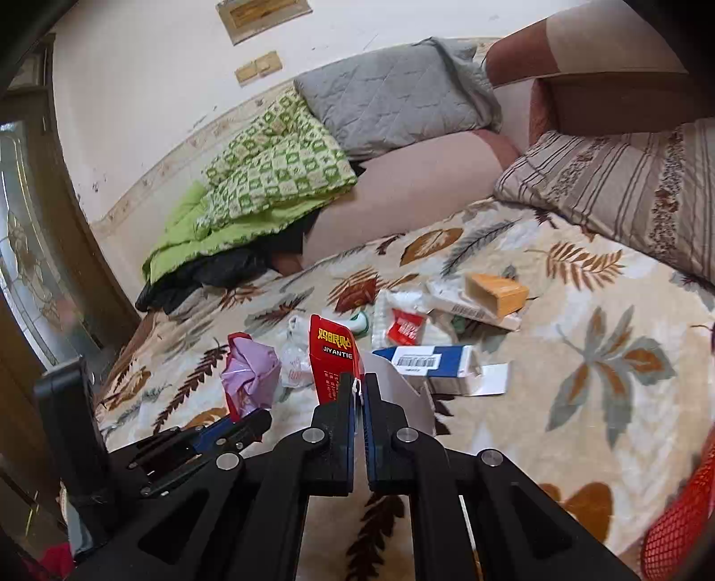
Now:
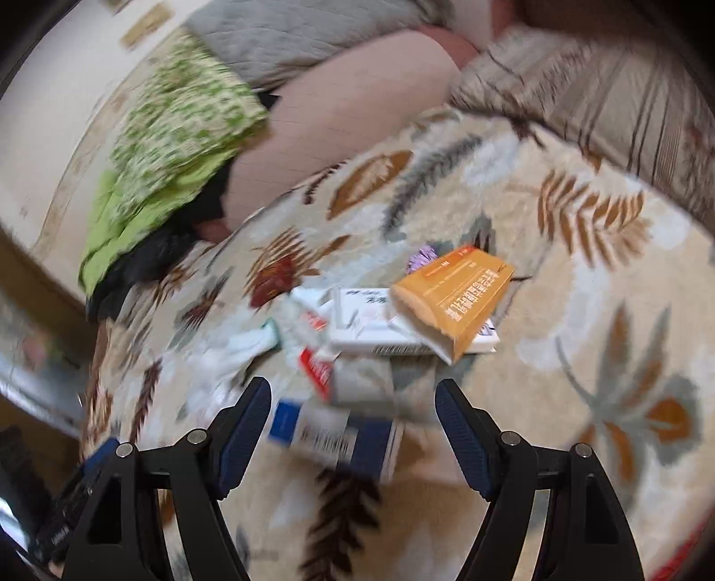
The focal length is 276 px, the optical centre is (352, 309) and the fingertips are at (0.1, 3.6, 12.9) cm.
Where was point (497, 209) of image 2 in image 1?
[520, 262]
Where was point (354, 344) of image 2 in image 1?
[443, 301]
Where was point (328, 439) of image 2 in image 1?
[419, 360]
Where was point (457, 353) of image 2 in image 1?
[499, 319]
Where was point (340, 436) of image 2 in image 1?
[429, 357]
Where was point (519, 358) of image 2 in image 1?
[533, 334]
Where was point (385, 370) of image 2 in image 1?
[454, 330]
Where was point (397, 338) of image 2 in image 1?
[466, 304]
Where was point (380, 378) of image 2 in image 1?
[450, 333]
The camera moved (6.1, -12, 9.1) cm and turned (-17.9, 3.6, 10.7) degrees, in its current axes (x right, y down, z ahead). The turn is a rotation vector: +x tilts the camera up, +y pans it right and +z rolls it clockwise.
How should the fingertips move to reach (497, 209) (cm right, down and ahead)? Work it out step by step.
Match in image 1: (520, 262)
Lens distortion: large, but it mostly cancels out here
Without the rotation = (520, 262) rotated by (17.9, -3.6, -10.7) degrees = (496, 136)
Shift in y = 136 - 209 = -73 px
Pixels from centre = 136 - 309 = -173 px
Depth = (focal length * move down - pixels from centre * move ahead) / shift = (276 * (-12) - (-173) * 9.1) / (-73) = (-3312 - (-1574.3)) / (-73) = -1737.7 / (-73) = 23.8 cm
Right of the camera: about 14.7 cm
Down from the camera: about -10.2 cm
From the fingertips = (right, down, depth) - fingertips = (14.7, -10.2, 23.8) - (0.1, 3.6, 12.9) = (14.6, -13.8, 10.9) cm
Between the fingers? no
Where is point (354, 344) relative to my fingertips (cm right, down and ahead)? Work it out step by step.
Match in image 1: (443, 301)
Lens distortion: small
Without the rotation = (443, 301) rotated by (17.9, -3.6, -10.7) degrees = (418, 196)
Shift in y = 196 - 344 = -148 px
Pixels from centre = 196 - 309 = -113 px
Depth = (focal length * move down - pixels from centre * move ahead) / shift = (276 * (-12) - (-113) * 9.1) / (-148) = (-3312 - (-1028.3)) / (-148) = -2283.7 / (-148) = 15.4 cm
Right of the camera = (x - centre x) * depth / focal length = (354 - 352) * 15.4 / 276 = 0.1 cm
Down from the camera = (y - centre y) * depth / focal length = (344 - 309) * 15.4 / 276 = 2.0 cm
From the fingertips = (right, down, depth) - fingertips = (0.1, 2.0, 15.4) - (0.1, 3.6, 12.9) = (0.0, -1.6, 2.5) cm
Between the fingers? no
